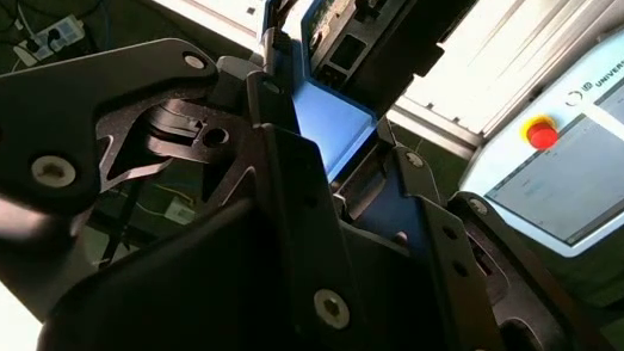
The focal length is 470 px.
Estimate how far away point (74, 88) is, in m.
0.085
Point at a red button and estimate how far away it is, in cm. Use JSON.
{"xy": [542, 135], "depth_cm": 50.8}
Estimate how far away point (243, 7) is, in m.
0.505
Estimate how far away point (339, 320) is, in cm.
6.6
